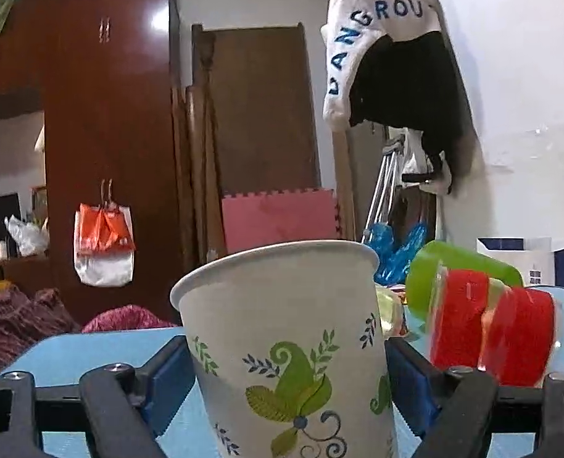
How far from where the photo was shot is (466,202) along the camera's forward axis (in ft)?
4.758

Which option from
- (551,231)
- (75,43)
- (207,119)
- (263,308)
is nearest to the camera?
(263,308)

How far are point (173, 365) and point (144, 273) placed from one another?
235.3cm

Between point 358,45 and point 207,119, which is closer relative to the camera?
point 358,45

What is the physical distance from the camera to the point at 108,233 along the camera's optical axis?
7.428 ft

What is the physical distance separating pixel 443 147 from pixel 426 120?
0.122 metres

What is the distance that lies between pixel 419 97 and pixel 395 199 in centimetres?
61.2

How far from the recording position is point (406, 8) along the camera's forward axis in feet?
4.651

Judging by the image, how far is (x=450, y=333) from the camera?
0.208 meters

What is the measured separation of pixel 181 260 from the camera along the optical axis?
2390 millimetres

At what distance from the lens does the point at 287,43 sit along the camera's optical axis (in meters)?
2.980

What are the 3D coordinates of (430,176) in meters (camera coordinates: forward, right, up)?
(1.458, 0.487, 0.175)

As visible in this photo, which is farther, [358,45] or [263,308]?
[358,45]

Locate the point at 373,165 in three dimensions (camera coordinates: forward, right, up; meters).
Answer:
(2.747, 0.551, 0.389)

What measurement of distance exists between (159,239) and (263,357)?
234.8cm

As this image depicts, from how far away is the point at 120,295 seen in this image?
2.343 m

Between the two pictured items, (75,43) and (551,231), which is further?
(75,43)

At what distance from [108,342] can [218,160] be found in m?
2.575

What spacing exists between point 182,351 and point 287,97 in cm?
299.3

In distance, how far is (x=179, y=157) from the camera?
245.8 cm

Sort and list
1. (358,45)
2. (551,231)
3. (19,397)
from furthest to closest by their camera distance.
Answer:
(358,45), (551,231), (19,397)

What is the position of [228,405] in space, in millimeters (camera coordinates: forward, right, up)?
(121, -15, -49)

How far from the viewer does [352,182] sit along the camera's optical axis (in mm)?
2944
